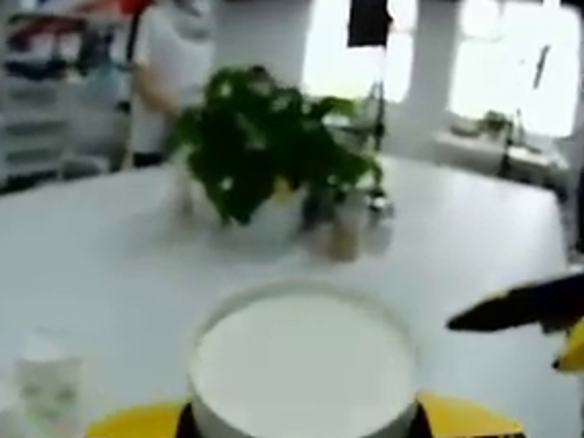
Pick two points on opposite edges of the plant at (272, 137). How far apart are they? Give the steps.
True size ≈ 30.6 cm
Endpoints: (191, 172), (350, 105)
Size in pixels = sqrt((350 - 191)^2 + (172 - 105)^2) = 173 px
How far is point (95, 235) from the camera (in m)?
0.770
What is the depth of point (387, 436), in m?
0.079
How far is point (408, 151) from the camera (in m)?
5.460
